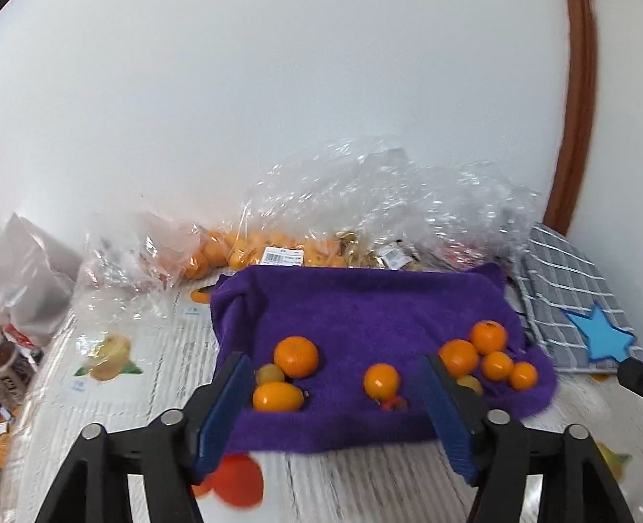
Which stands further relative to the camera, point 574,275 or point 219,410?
point 574,275

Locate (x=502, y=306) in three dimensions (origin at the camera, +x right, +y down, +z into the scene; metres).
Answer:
(0.230, 0.055, 0.327)

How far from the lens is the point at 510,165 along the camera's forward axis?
1.674ft

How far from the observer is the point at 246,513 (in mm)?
153

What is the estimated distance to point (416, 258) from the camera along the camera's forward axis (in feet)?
1.347

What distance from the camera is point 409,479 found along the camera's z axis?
0.182 meters

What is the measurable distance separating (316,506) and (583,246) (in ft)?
2.439

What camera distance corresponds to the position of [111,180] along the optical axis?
41.3 cm

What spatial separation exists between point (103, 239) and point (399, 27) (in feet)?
1.777

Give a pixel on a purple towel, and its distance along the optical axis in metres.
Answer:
[368,306], 0.362 metres

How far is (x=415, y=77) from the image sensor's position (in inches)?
16.21

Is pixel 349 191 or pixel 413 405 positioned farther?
pixel 349 191

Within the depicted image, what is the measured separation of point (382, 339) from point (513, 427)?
0.845ft

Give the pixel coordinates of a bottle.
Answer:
[5,356]

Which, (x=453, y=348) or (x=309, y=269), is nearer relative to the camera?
(x=453, y=348)

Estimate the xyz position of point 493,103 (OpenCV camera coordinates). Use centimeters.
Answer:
(32.1, -30.8, 44.2)

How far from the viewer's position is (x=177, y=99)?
37.7 centimetres

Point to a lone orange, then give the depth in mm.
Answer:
(381, 380), 235 mm

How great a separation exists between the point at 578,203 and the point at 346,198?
22.71 inches

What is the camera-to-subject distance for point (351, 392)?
255 mm
